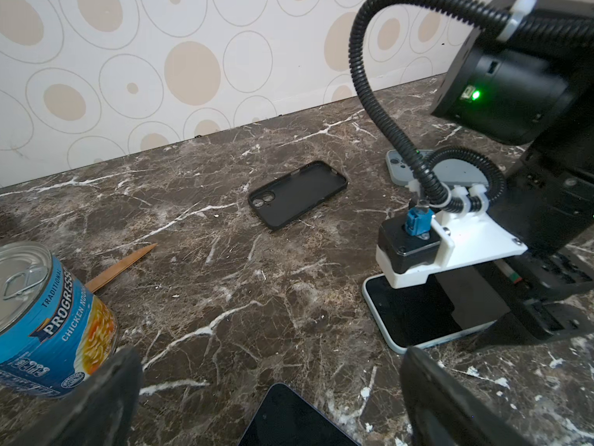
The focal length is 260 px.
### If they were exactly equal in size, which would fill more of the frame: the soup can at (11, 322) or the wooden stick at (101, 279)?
The soup can.

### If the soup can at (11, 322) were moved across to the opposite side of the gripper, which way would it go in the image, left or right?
Right.

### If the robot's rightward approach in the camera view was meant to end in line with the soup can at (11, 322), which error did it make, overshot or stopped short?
Overshot.

